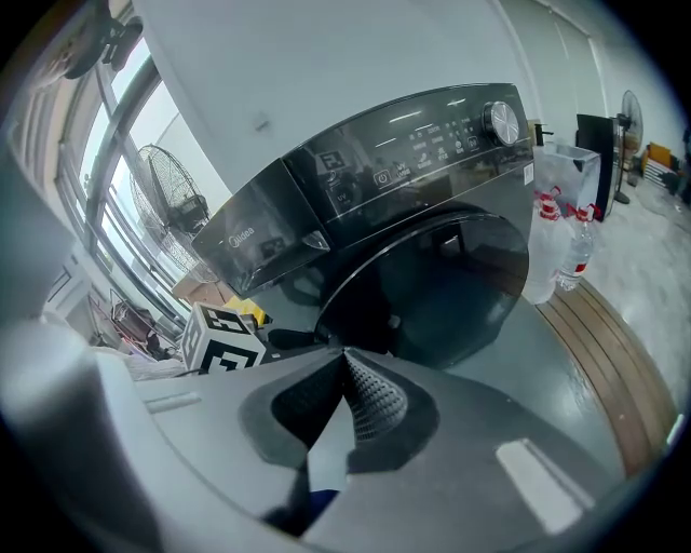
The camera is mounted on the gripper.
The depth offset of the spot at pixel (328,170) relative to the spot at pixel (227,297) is -866 millimetres.
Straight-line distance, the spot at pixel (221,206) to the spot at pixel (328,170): 140 millimetres.
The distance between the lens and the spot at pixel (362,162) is 157 millimetres.
